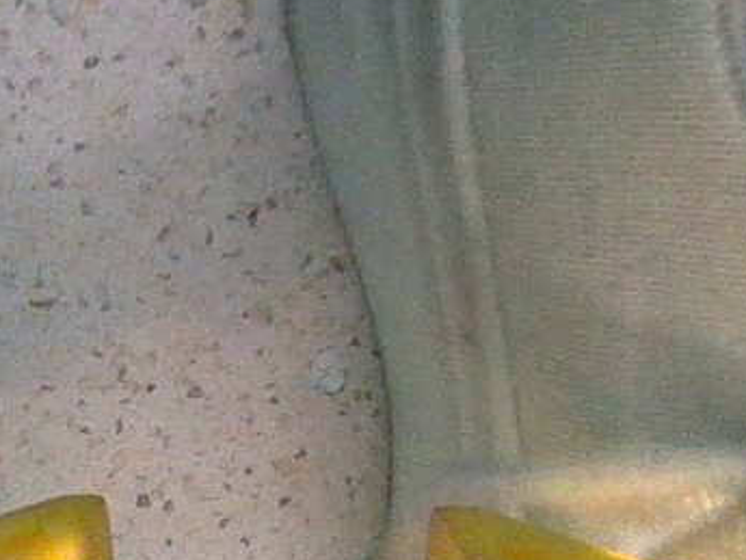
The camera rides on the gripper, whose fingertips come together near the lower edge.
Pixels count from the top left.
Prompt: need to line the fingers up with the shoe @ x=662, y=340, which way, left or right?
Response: right

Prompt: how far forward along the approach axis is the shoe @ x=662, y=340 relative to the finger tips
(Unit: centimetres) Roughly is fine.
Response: 2 centimetres

